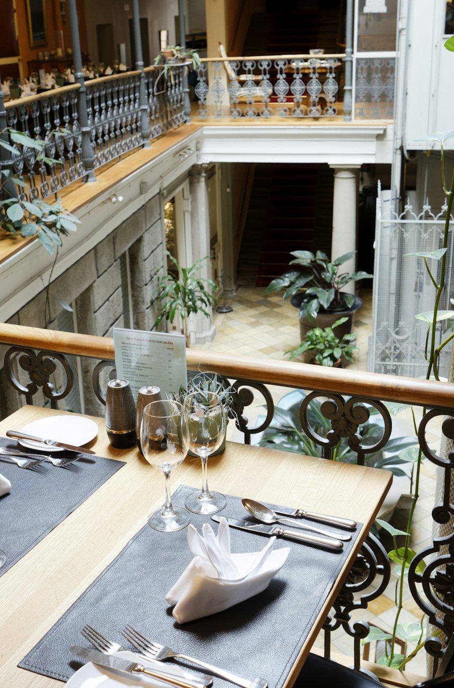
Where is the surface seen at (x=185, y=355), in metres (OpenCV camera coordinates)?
(-0.10, 0.03, 1.93)

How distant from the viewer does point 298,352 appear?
883 centimetres

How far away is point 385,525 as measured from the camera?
99.6 inches

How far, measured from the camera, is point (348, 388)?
75.6 inches

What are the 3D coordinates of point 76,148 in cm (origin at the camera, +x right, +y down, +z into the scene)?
(-127, -165, 644)

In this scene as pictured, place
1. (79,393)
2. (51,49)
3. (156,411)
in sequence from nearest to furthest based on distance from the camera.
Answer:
(156,411) < (79,393) < (51,49)

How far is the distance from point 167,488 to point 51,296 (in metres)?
4.29

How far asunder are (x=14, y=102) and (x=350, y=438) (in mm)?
3881

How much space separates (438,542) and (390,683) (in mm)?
684

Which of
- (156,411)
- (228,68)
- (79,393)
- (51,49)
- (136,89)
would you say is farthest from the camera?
(51,49)

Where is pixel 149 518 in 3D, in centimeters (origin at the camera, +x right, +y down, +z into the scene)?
(-17, 38, 169)

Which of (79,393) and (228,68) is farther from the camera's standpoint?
(228,68)

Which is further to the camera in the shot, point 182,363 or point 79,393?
point 79,393

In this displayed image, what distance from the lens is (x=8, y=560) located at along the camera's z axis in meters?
1.56

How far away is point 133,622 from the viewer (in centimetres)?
139

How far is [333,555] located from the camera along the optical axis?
5.13ft

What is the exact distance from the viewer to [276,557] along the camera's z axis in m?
1.49

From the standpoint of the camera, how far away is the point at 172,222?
10.4 m

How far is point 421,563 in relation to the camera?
11.4 feet

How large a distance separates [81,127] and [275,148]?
13.2ft

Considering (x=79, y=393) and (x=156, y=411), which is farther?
(x=79, y=393)

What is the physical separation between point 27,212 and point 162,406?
393 cm

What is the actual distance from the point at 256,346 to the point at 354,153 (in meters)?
2.77
